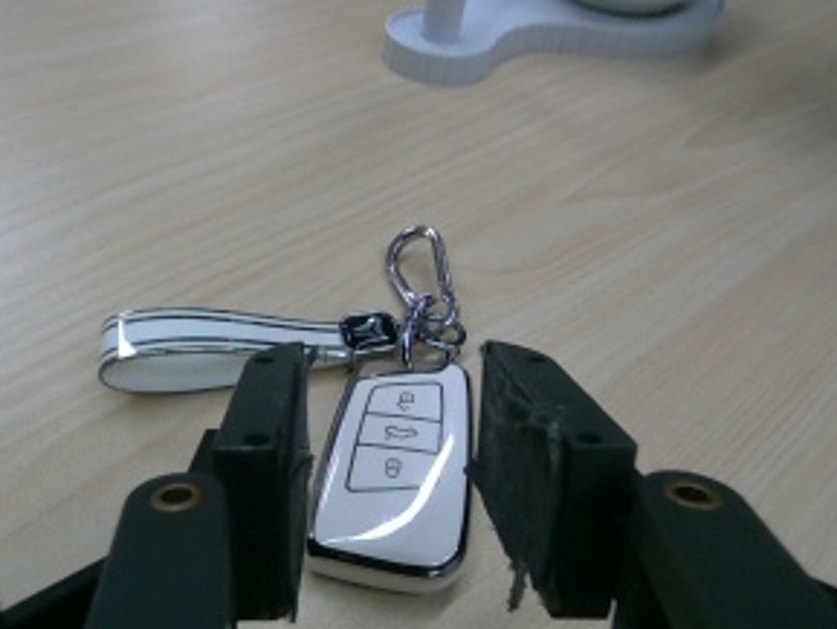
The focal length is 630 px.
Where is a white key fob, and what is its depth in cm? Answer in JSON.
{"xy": [389, 523], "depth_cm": 15.2}
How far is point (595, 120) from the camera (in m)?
0.310
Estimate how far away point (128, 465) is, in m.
0.174
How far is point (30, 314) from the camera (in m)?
0.206
